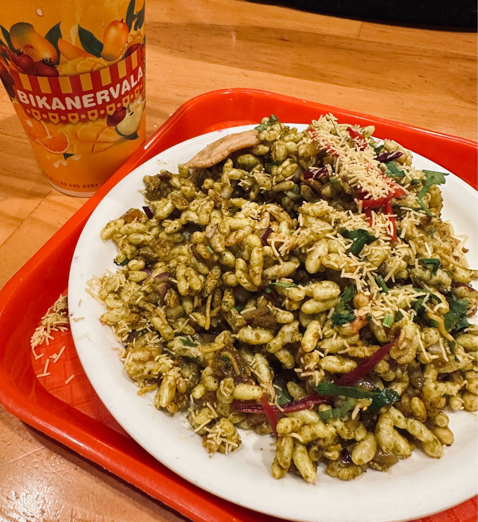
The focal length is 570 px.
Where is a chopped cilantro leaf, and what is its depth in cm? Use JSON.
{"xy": [359, 394], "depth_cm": 26.0}
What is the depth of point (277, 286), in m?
0.283
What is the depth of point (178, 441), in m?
0.263
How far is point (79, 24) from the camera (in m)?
0.288
